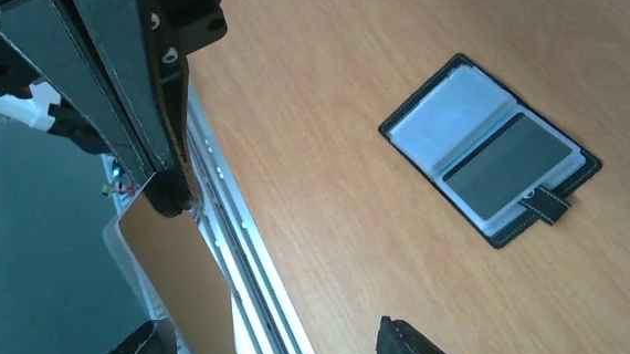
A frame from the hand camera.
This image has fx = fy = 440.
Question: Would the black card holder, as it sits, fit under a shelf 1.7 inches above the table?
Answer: Yes.

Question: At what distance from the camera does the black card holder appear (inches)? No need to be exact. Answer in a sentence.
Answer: It's roughly 13 inches from the lens.

